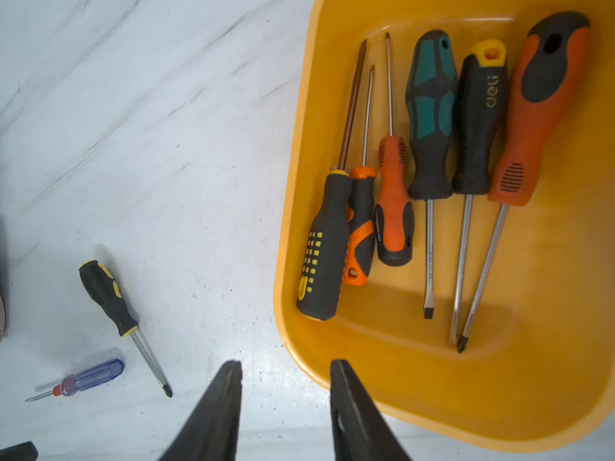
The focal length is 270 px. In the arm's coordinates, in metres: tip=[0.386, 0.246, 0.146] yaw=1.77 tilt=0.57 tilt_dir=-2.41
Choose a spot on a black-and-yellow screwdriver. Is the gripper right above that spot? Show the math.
Black-and-yellow screwdriver: pixel (323, 266)
Going straight down, the gripper lands at: (325, 311)
Gap right in the image ≈ -0.002 m
Gap up in the image ≈ 0.026 m
Image right, in the arm's axes = (cos(yaw), sin(yaw)) = (cos(1.77), sin(1.77)) = (-0.198, 0.980)
Image up, in the arm's axes = (-sin(yaw), cos(yaw)) = (-0.980, -0.198)
Move = gap right × image right + gap up × image up = -0.002 × (-0.198, 0.980) + 0.026 × (-0.980, -0.198) = (-0.025, -0.007) m
New position = tip + move = (0.386, 0.246) + (-0.025, -0.007) = (0.361, 0.239) m
Distance to move = √((-0.025)² + (-0.007)²) = 0.026 m
Lined up (within 0.02 m)? 0.026 ≥ 0.02, so no
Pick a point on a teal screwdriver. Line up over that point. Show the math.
Teal screwdriver: pixel (431, 85)
Going straight down, the gripper lands at: (325, 311)
Gap right in the image ≈ 0.062 m
Gap up in the image ≈ 0.132 m
Image right, in the arm's axes = (cos(yaw), sin(yaw)) = (cos(1.77), sin(1.77)) = (-0.198, 0.980)
Image up, in the arm's axes = (-sin(yaw), cos(yaw)) = (-0.980, -0.198)
Move = gap right × image right + gap up × image up = 0.062 × (-0.198, 0.980) + 0.132 × (-0.980, -0.198) = (-0.142, 0.035) m
New position = tip + move = (0.386, 0.246) + (-0.142, 0.035) = (0.244, 0.281) m
Distance to move = √((-0.142)² + 0.035²) = 0.146 m
Lined up to begin with (within 0.02 m)? 0.146 ≥ 0.02, so no
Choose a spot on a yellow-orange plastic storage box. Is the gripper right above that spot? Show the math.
Yellow-orange plastic storage box: pixel (532, 387)
Going straight down, the gripper lands at: (325, 311)
Gap right in the image ≈ 0.111 m
Gap up in the image ≈ -0.030 m
Image right, in the arm's axes = (cos(yaw), sin(yaw)) = (cos(1.77), sin(1.77)) = (-0.198, 0.980)
Image up, in the arm's axes = (-sin(yaw), cos(yaw)) = (-0.980, -0.198)
Move = gap right × image right + gap up × image up = 0.111 × (-0.198, 0.980) + (-0.030) × (-0.980, -0.198) = (0.007, 0.115) m
New position = tip + move = (0.386, 0.246) + (0.007, 0.115) = (0.393, 0.361) m
Distance to move = √(0.007² + 0.115²) = 0.115 m
Lined up (within 0.02 m)? 0.115 ≥ 0.02, so no
